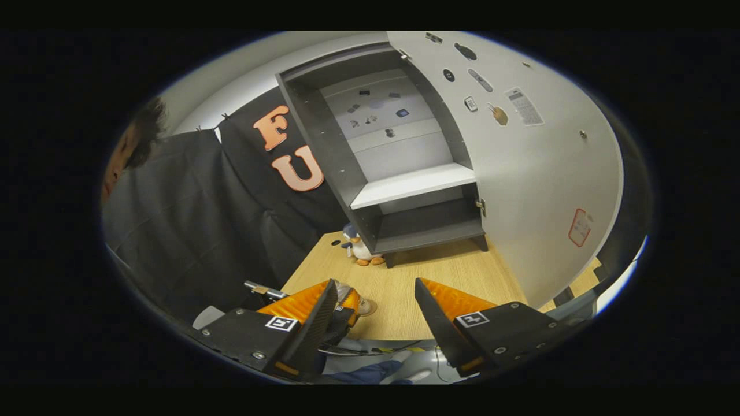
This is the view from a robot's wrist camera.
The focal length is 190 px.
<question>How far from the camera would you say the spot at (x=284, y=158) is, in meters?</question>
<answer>1.025 m</answer>
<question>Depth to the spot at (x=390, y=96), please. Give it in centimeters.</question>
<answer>63.1 cm</answer>
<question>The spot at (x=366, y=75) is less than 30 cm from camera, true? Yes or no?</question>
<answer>no</answer>
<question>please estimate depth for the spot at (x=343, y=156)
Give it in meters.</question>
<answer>0.638 m</answer>
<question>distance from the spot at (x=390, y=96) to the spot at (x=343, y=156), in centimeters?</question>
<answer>37.1 cm</answer>
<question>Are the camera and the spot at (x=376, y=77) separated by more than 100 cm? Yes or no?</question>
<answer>no</answer>
